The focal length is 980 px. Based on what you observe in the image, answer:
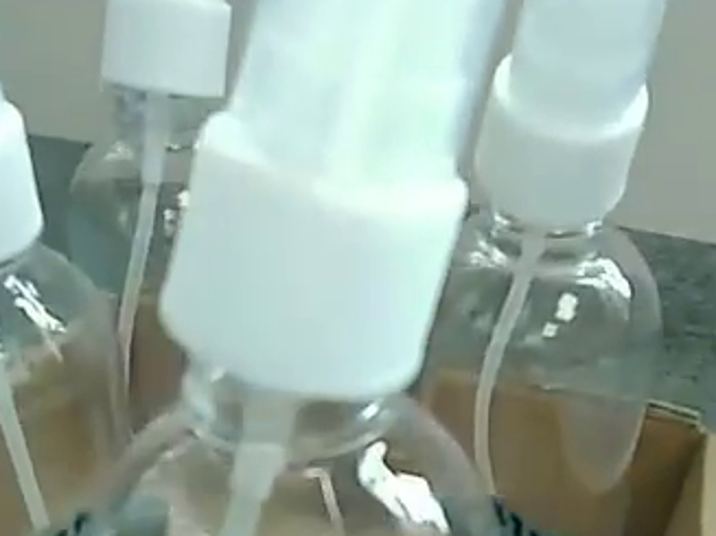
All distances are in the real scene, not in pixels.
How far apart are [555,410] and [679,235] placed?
22.1 centimetres

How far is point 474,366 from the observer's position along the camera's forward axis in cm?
16.4

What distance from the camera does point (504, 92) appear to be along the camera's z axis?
141mm

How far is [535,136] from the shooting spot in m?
0.138

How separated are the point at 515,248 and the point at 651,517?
0.097 m

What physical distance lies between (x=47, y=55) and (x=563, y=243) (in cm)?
32.3

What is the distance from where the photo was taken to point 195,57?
0.573 ft

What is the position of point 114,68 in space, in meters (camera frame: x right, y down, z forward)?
(-0.043, -0.035, 0.176)

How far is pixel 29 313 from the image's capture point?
145mm

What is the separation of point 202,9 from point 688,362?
0.627ft

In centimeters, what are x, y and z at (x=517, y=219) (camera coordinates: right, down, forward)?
(2.4, -0.7, 14.7)

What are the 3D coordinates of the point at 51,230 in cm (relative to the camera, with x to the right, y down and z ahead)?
(-11.1, -1.3, 35.6)

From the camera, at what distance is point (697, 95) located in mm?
340

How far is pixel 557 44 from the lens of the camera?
0.129 m

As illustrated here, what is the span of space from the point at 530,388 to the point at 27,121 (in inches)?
13.05

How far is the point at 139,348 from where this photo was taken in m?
0.190

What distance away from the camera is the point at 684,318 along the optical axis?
318mm
